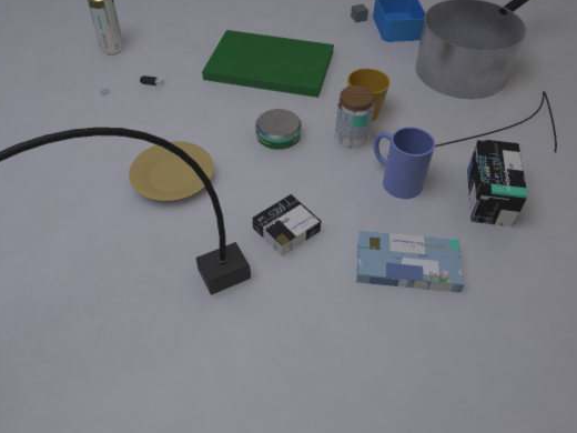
which farther the spot at pixel (309, 6) vs the jar near (354, 117): The spot at pixel (309, 6)
depth order the box near (270, 63) vs the spot at pixel (382, 331) - farther: The box near (270, 63)
the spot at pixel (196, 396) camera distance: 71.7 cm
the spot at pixel (429, 26) depth from viewpoint: 118.0 cm
farther of the spot at pixel (103, 320) and the spot at pixel (396, 141): The spot at pixel (396, 141)
direct distance the box near (270, 63)–the jar near (354, 117): 29.2 cm
depth of the spot at pixel (272, 137): 99.6 cm
the spot at pixel (196, 396) to the spot at pixel (309, 6) dist: 101.1 cm
